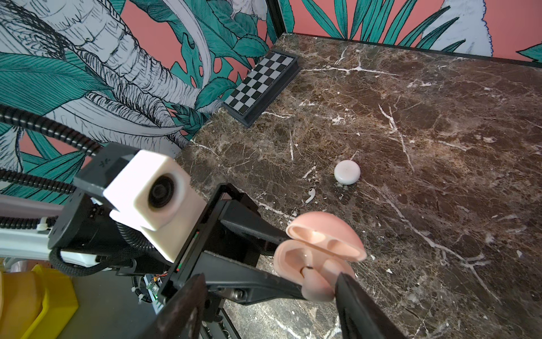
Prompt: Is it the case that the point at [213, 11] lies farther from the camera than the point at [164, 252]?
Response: yes

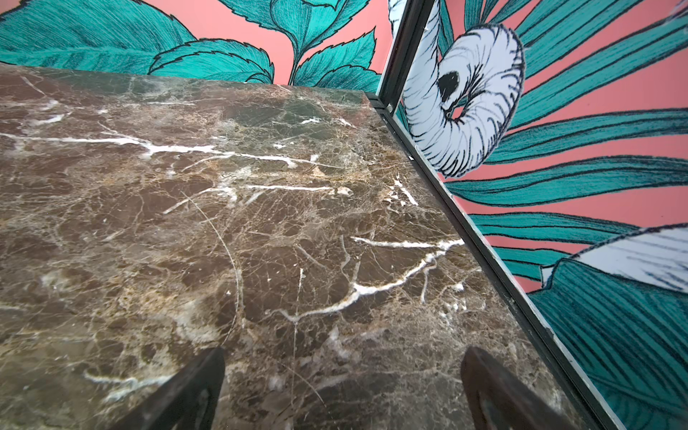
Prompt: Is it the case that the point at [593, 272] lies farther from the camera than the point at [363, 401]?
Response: yes

